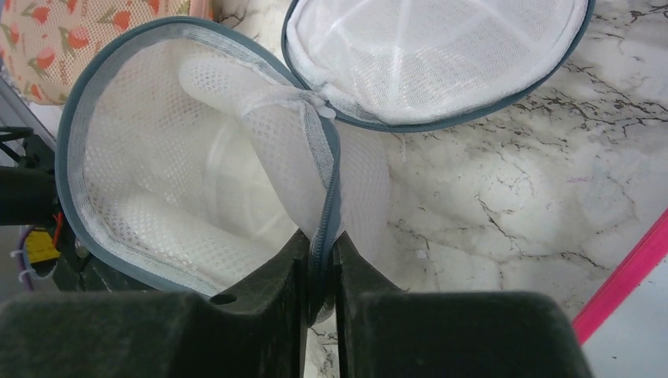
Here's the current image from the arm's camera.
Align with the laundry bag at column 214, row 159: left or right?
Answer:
Left
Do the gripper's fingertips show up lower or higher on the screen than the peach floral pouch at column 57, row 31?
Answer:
Lower
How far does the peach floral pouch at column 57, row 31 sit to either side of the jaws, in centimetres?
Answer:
25.4 centimetres to the left
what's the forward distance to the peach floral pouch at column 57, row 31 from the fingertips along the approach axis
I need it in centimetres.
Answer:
24.1 centimetres
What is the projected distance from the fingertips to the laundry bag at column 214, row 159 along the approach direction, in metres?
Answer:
0.044 metres
